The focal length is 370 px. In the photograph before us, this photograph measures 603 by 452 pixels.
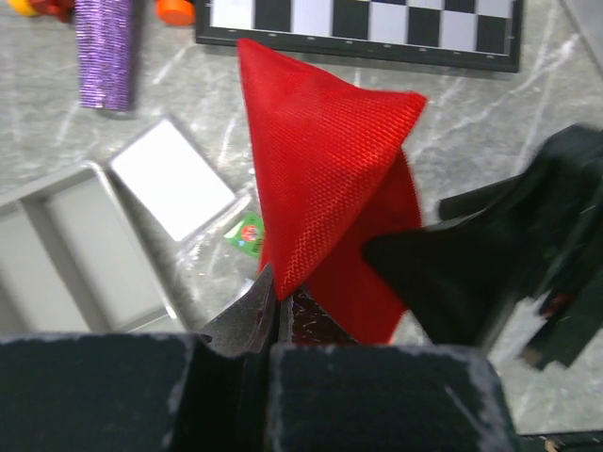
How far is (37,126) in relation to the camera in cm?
32.8

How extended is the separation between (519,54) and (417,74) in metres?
0.10

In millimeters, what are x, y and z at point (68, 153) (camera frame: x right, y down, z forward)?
(-211, -69, 333)

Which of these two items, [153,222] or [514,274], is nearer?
[514,274]

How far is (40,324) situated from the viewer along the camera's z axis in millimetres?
337

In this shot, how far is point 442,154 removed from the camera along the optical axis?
1.249ft

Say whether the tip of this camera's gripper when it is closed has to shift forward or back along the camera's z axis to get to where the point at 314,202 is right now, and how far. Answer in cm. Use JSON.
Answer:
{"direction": "back", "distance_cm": 5.1}

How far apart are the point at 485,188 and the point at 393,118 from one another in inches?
5.68

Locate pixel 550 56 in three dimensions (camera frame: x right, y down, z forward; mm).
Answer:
(268, -183, 390)

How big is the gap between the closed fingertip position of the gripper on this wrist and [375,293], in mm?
54

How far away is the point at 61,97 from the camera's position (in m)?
0.33

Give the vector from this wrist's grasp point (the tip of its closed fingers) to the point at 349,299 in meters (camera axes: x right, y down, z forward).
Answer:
(0.029, 0.016, 0.026)

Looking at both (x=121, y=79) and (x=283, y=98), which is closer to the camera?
(x=283, y=98)

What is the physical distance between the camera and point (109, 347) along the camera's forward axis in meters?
0.03

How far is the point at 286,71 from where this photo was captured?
128 millimetres

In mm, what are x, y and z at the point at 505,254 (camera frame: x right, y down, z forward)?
(70, 9, 124)

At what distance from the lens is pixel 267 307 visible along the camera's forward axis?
97mm

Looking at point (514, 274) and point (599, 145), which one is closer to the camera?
point (599, 145)

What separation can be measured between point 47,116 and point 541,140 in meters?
0.49

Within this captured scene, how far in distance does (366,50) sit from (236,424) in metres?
0.35

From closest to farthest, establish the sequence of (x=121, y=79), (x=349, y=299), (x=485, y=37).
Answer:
(x=349, y=299) < (x=121, y=79) < (x=485, y=37)

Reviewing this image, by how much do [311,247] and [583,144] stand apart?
74 millimetres

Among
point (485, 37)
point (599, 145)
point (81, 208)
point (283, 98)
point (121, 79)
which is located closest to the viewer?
point (599, 145)

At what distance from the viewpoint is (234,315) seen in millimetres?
91

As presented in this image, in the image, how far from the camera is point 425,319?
0.17 meters

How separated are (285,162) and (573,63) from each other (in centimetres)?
44.3

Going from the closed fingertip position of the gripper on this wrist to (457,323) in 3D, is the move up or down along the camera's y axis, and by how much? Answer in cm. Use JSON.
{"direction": "down", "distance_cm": 2.2}
